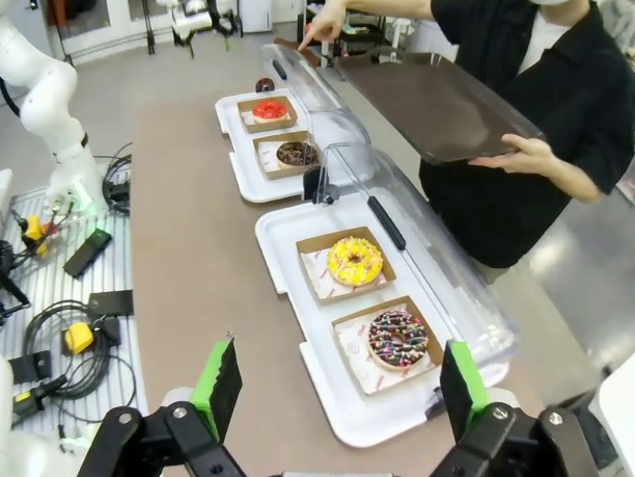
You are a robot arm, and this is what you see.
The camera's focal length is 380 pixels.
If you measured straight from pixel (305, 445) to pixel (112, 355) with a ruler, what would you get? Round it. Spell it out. eighteen inches
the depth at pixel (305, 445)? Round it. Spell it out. nineteen inches
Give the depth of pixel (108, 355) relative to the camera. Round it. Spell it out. twenty-six inches
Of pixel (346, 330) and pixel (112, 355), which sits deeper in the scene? pixel (112, 355)
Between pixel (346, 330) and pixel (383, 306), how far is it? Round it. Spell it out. three inches
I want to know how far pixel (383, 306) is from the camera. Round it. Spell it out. twenty-three inches
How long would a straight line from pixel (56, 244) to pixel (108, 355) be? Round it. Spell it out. sixteen inches
